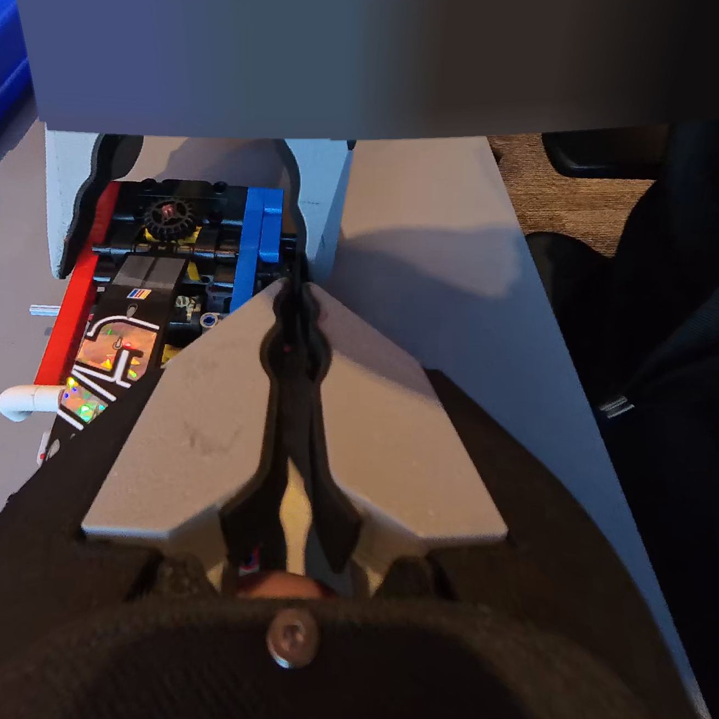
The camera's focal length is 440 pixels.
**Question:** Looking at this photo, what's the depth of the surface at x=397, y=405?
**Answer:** 9 centimeters

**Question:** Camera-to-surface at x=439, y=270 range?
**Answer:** 24 centimeters

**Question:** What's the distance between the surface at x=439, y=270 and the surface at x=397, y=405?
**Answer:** 17 centimeters

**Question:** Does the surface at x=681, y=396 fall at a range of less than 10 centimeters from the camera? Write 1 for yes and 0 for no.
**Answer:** 0

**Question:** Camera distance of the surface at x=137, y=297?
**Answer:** 14 centimeters

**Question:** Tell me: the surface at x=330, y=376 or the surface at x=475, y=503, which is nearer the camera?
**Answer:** the surface at x=475, y=503

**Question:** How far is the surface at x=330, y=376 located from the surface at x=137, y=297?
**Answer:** 8 centimeters

